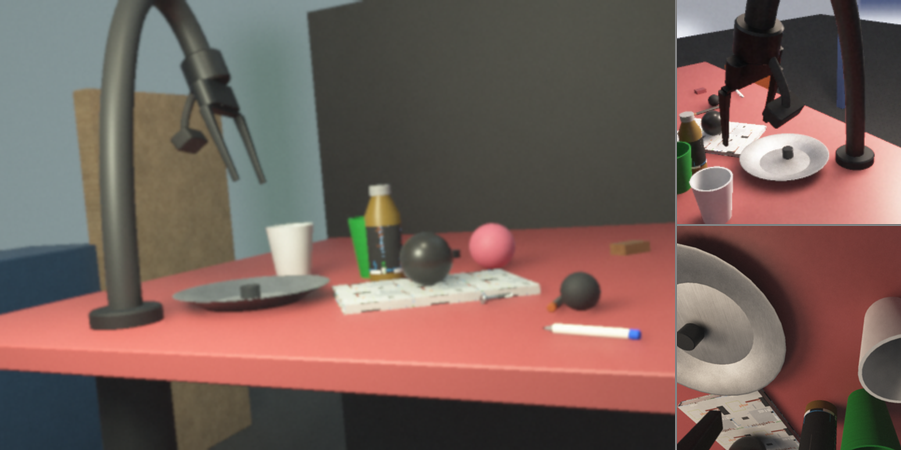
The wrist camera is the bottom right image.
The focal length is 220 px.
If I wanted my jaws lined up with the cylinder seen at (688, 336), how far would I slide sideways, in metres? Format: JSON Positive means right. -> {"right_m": -0.150}
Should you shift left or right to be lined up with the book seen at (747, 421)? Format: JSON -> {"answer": "left"}
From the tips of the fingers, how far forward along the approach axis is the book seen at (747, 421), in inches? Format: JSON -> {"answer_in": 9.1}
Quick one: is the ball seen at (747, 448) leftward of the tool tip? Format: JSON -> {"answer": true}
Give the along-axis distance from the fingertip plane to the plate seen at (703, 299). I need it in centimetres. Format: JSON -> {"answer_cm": 16.3}
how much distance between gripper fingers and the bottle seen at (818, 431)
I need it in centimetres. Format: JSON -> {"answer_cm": 20.8}
